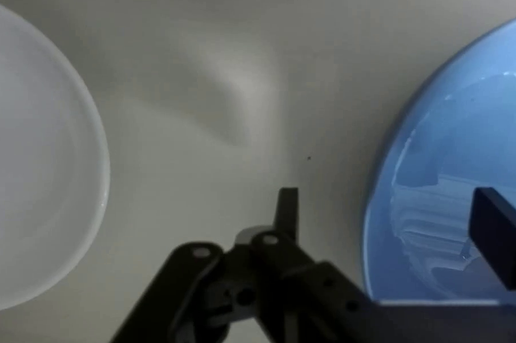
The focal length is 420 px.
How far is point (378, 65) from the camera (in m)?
0.20
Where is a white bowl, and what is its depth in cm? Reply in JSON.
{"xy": [23, 138], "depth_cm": 18.8}
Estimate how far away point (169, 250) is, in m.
0.21
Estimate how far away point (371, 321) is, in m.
0.08
